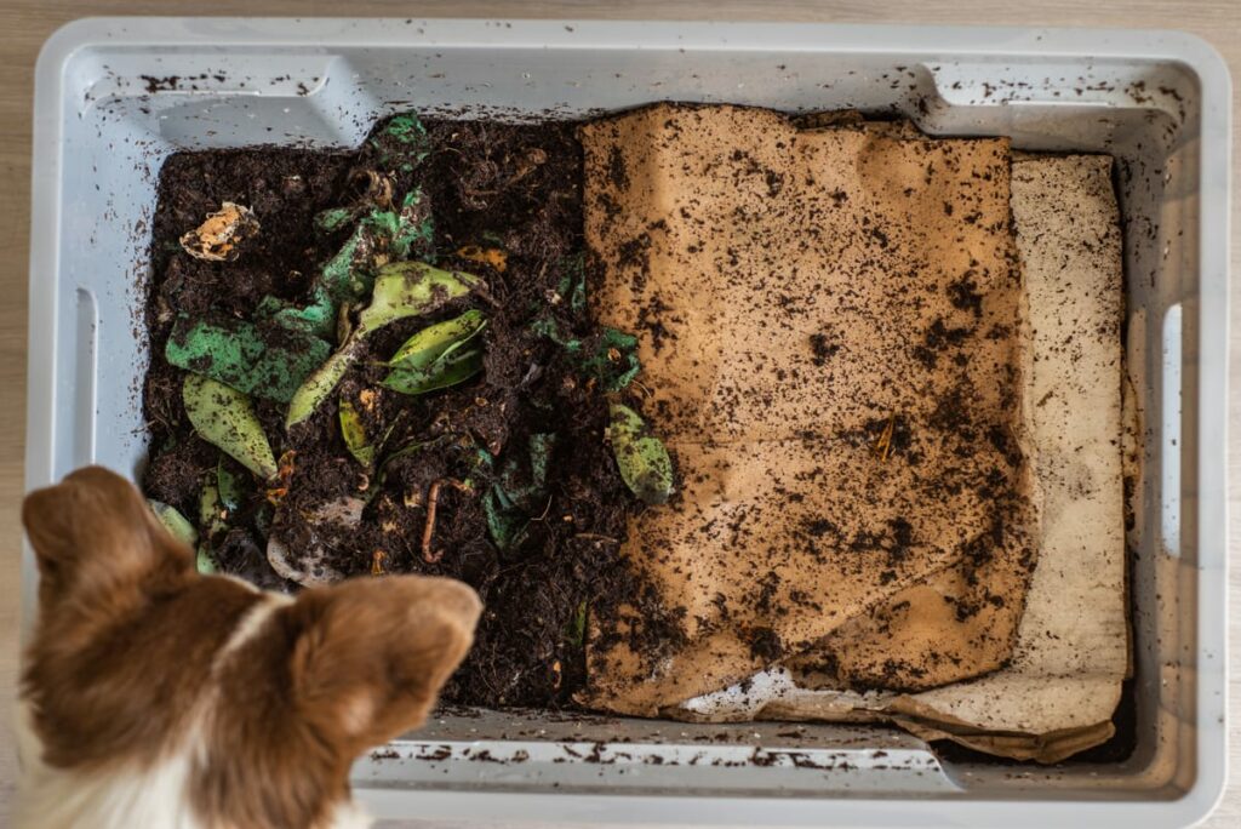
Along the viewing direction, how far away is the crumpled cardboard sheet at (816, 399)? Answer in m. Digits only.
0.625
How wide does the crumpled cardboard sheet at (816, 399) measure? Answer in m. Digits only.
0.179
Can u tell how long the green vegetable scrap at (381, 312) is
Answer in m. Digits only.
0.100
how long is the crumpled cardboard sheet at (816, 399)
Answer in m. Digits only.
0.269
